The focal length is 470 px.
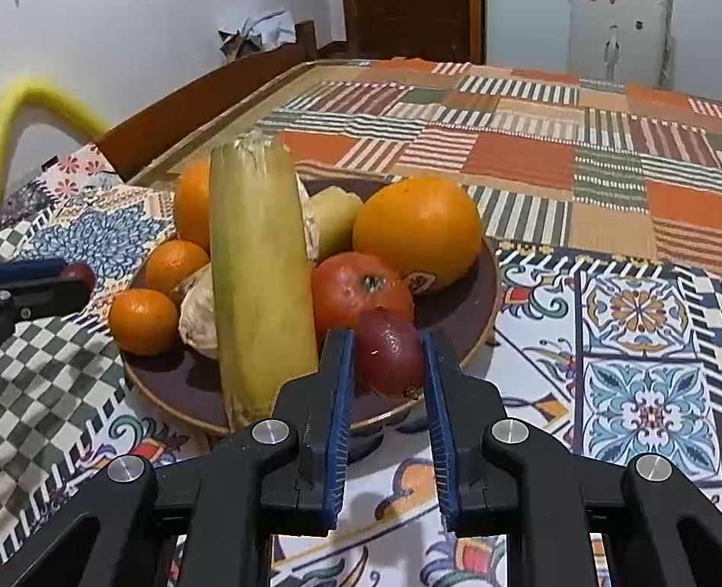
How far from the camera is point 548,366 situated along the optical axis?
0.677 feet

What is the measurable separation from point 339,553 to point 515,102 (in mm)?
992

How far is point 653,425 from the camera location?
17.0cm

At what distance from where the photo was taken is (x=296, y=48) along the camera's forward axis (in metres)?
1.240

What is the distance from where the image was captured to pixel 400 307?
183mm

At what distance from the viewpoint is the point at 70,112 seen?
1171 millimetres

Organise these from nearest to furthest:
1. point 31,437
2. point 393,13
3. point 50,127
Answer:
point 31,437 < point 50,127 < point 393,13

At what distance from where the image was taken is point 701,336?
0.651 ft

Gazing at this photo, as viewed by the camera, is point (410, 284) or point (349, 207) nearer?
point (410, 284)

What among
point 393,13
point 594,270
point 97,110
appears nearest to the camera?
point 594,270

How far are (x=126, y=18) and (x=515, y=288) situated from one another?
163.4cm

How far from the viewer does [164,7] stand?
140.6cm

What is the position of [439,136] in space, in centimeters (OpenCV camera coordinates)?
(14.4, -28.6, 82.2)

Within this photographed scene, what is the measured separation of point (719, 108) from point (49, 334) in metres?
1.386

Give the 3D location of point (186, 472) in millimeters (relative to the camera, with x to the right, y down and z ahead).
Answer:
(-30, 32, 75)

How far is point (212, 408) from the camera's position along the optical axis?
0.604 ft

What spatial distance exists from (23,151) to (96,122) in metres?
0.287

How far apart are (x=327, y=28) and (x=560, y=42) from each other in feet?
4.882

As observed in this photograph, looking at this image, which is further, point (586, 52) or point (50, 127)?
point (586, 52)

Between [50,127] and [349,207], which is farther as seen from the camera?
[50,127]

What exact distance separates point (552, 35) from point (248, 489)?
2120mm

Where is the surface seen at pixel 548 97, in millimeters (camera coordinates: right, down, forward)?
(429, -439, 946)

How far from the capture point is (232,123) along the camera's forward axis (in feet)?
3.209
